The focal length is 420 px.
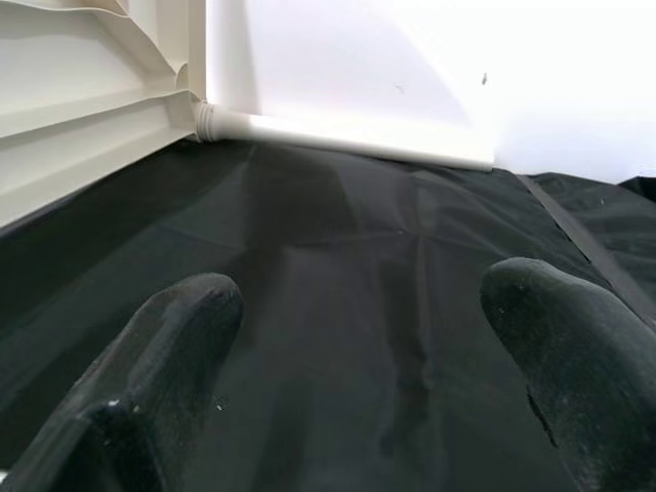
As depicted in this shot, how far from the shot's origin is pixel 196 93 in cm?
53.7

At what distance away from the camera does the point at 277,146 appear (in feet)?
1.803

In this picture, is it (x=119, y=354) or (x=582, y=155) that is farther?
(x=582, y=155)

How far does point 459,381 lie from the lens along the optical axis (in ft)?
0.612

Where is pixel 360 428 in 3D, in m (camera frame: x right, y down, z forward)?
(0.013, 0.073, 0.160)

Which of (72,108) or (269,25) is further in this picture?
(269,25)

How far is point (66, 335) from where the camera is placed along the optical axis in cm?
19.0

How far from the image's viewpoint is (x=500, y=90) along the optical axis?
1.778 feet

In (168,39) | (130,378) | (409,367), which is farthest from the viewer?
(168,39)

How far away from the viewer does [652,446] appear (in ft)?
0.183

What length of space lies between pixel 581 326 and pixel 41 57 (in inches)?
15.44

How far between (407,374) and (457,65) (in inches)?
18.70

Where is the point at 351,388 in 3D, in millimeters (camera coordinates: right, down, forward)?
(11, 64, 178)

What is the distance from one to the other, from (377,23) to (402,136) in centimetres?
15.0

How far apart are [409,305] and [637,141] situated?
49.3 centimetres

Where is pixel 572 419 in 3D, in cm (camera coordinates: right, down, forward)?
(4.2, 3.0, 7.0)

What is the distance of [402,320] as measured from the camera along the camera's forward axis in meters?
0.224

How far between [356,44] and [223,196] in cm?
31.0

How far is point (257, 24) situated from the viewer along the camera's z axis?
0.552 meters

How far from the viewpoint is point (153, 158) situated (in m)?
0.465

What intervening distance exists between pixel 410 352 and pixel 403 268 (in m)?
0.083

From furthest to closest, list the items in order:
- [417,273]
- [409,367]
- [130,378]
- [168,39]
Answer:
[168,39], [417,273], [409,367], [130,378]

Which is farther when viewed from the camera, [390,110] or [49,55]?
[390,110]
